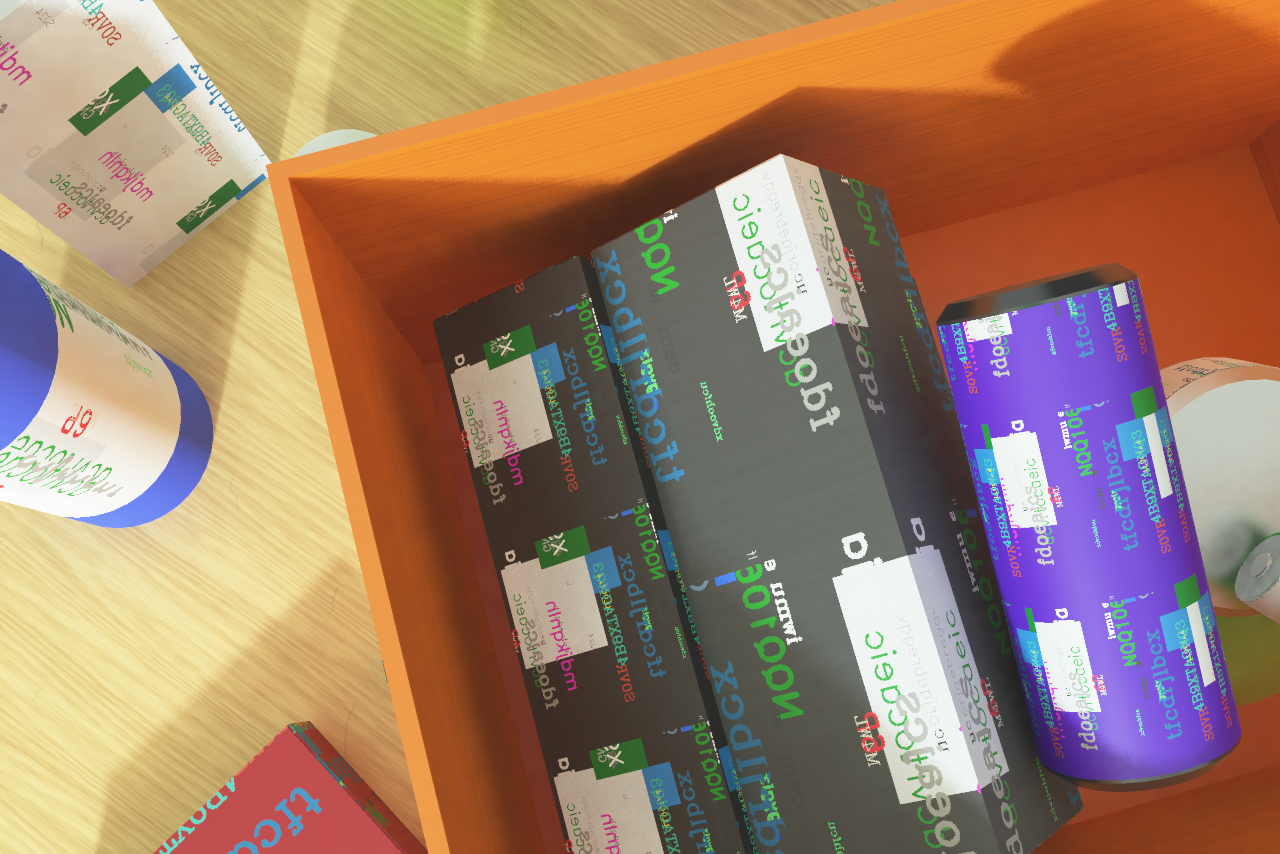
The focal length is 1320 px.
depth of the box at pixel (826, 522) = 36.1 centimetres
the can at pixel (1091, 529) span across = 5.2 centimetres
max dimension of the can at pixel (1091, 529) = 13.3 centimetres
